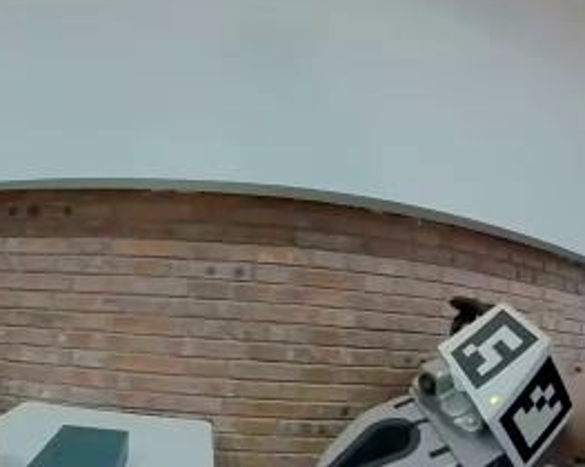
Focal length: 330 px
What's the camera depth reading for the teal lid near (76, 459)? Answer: Maybe 15.7in.
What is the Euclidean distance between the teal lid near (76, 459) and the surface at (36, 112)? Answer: Best guess: 37.3in.
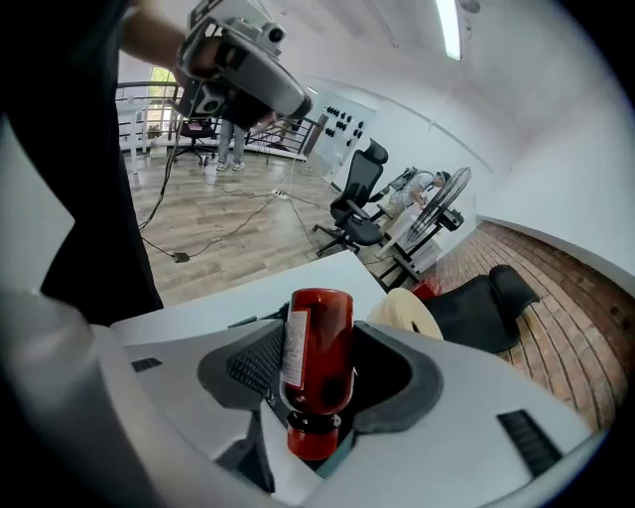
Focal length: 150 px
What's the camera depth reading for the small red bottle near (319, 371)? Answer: Maybe 2.9in.
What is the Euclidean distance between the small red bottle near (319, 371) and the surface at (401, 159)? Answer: Best guess: 121.4in.
